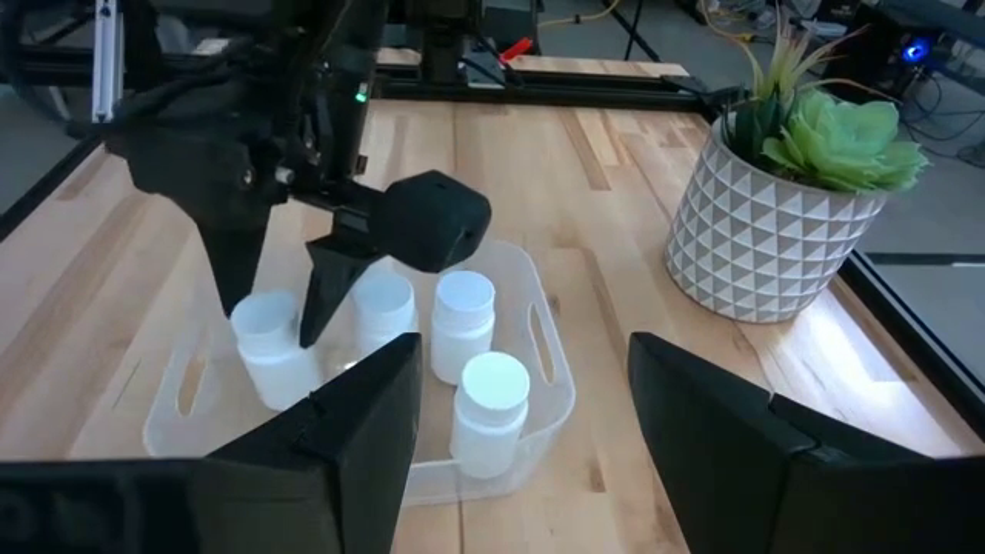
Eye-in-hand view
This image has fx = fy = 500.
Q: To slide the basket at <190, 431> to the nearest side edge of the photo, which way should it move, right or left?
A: Left.
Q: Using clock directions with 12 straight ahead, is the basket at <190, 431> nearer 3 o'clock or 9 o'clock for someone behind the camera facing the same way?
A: 9 o'clock.
